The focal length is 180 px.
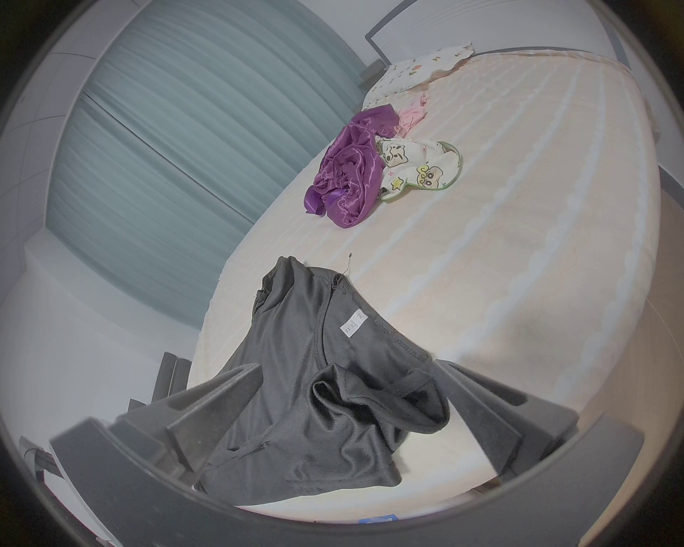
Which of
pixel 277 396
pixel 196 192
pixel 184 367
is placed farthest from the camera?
pixel 184 367

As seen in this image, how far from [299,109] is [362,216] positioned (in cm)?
152.7

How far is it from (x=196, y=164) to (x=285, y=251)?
4.841 feet

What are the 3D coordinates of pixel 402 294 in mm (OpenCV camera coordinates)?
(65, 22, 189)

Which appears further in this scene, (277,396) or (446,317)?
(277,396)

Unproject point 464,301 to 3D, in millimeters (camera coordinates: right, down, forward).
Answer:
(107, 24, 141)

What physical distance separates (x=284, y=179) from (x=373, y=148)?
141.7cm

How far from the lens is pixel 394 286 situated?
0.662ft

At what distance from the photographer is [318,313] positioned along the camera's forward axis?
0.253 meters

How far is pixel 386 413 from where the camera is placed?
10.8cm

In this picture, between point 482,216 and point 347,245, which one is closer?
point 482,216

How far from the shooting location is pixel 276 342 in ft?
0.933

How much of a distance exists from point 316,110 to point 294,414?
5.948 feet

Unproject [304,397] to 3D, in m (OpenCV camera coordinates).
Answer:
(-0.044, 0.144, 0.189)

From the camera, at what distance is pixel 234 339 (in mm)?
421

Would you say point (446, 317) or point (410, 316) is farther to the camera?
point (410, 316)

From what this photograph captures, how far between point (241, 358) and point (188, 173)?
1665mm

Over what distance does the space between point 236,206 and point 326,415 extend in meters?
1.724

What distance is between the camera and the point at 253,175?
4.364 ft

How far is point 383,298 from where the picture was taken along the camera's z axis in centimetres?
20.4

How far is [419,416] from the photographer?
0.103 m

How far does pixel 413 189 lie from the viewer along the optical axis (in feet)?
0.861

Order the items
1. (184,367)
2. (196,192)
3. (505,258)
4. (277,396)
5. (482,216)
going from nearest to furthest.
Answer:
1. (505,258)
2. (482,216)
3. (277,396)
4. (196,192)
5. (184,367)
